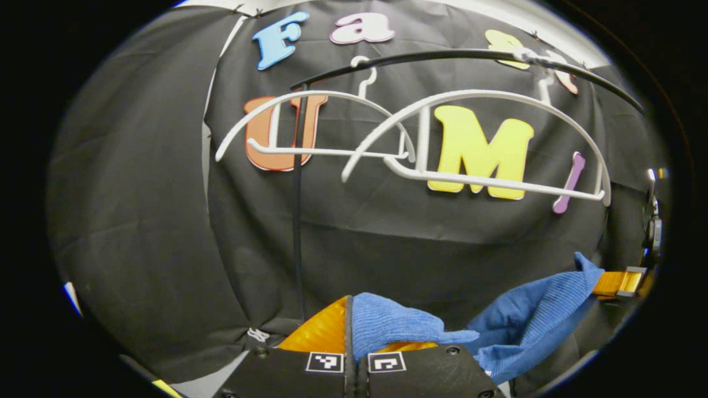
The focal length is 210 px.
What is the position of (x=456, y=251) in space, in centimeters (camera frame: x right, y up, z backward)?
(31.8, -18.1, -56.7)

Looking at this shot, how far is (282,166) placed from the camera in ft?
2.01

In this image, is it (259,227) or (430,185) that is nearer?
(430,185)

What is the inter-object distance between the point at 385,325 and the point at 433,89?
63.1 centimetres

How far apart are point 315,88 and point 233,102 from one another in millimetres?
316

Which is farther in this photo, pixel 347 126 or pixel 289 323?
pixel 289 323

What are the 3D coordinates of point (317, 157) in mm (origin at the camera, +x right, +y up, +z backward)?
(-112, 142, -611)

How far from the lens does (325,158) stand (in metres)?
0.61

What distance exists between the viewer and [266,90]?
1.877 feet

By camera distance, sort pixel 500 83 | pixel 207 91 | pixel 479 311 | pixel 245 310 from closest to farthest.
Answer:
pixel 500 83, pixel 207 91, pixel 479 311, pixel 245 310

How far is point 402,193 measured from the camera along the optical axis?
58.0 centimetres

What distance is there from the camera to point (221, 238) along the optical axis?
0.72m

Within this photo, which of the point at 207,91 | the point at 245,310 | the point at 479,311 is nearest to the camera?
the point at 207,91

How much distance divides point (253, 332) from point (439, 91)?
4.697 feet

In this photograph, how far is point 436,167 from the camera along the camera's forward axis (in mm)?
560

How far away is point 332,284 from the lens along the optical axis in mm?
686

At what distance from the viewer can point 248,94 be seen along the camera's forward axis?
0.58m

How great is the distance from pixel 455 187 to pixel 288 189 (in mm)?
505

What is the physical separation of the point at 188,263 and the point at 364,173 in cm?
75.8

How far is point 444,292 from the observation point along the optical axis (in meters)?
0.62

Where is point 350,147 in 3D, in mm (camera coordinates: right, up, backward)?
(-10, 177, -608)

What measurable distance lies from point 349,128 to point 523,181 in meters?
0.57

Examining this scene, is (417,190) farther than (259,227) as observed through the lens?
No
